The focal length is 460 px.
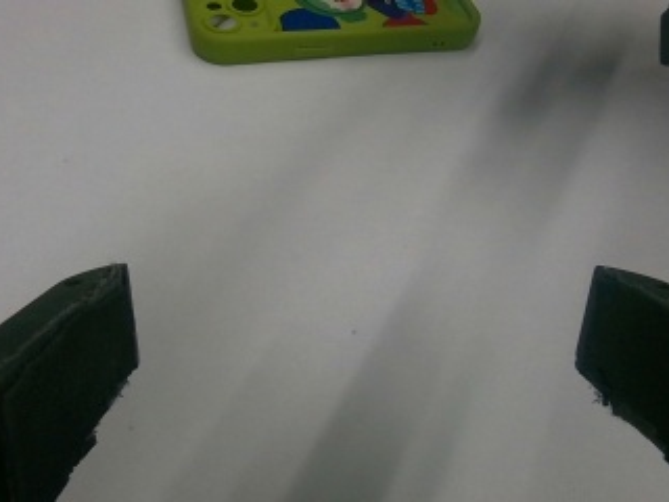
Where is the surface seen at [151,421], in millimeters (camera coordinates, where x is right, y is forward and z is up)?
(-53, 129, -49)

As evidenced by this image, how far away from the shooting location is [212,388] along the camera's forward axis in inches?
5.37

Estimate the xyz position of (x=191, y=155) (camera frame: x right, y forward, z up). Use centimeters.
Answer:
(-5.8, 18.1, 3.8)

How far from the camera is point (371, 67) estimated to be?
0.227m

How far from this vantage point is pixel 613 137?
230 millimetres

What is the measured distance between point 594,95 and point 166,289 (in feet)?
0.777

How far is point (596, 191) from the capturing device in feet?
0.683

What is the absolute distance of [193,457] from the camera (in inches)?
4.97

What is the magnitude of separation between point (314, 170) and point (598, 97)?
16.7cm

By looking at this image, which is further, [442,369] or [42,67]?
[42,67]

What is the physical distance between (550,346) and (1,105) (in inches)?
9.19

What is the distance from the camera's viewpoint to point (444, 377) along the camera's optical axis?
0.496ft

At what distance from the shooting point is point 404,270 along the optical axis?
0.170 metres

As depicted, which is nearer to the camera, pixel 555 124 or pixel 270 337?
pixel 270 337

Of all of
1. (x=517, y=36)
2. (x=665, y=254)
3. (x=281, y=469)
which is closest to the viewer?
(x=281, y=469)

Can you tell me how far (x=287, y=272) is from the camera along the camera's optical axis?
16.1cm

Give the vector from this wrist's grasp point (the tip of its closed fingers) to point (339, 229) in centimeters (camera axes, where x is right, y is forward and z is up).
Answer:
(-0.3, 6.0, 1.6)

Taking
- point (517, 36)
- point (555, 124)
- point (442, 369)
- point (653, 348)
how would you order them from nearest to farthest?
point (653, 348), point (442, 369), point (555, 124), point (517, 36)

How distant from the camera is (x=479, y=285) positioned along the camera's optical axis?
172 mm

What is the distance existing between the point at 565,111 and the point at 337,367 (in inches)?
7.13

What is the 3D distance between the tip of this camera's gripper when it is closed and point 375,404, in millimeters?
50

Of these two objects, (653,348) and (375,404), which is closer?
(653,348)

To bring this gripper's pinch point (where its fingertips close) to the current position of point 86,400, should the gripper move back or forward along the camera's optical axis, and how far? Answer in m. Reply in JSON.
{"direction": "back", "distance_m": 0.047}

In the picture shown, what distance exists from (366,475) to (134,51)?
203mm

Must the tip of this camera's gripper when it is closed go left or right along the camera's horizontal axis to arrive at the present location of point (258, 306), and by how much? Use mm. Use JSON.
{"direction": "left", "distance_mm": 31}

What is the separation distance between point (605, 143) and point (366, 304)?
6.14 inches

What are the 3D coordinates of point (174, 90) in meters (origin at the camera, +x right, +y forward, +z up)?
(-0.071, 0.198, 0.071)
